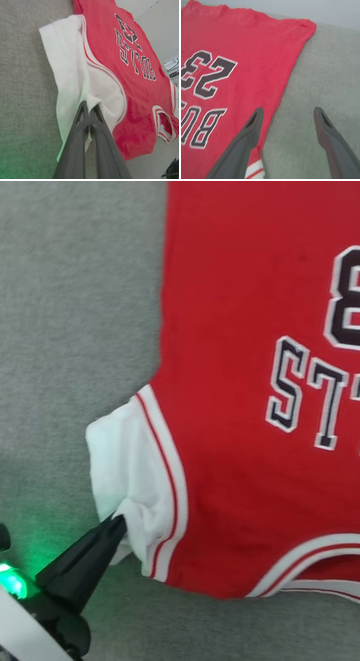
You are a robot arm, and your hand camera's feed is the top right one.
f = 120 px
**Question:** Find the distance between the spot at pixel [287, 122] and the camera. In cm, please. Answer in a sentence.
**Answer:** By my estimate, the spot at pixel [287, 122] is 19.4 cm from the camera.

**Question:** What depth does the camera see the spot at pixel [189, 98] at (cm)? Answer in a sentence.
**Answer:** The camera sees the spot at pixel [189, 98] at a depth of 22.9 cm.

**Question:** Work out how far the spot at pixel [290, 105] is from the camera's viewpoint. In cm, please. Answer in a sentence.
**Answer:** The camera is separated from the spot at pixel [290, 105] by 20.2 cm.

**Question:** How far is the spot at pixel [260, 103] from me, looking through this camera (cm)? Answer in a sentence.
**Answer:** The camera is separated from the spot at pixel [260, 103] by 20.7 cm.

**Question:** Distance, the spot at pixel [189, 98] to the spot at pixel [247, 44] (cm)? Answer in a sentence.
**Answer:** Taking depth into account, the spot at pixel [189, 98] and the spot at pixel [247, 44] are 14.9 cm apart.

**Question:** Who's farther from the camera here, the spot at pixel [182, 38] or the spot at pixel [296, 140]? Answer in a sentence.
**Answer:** Out of the spot at pixel [182, 38] and the spot at pixel [296, 140], the one further from the camera is the spot at pixel [182, 38].

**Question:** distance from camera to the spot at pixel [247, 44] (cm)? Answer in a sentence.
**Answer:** The spot at pixel [247, 44] lies at roughly 26.5 cm from the camera.

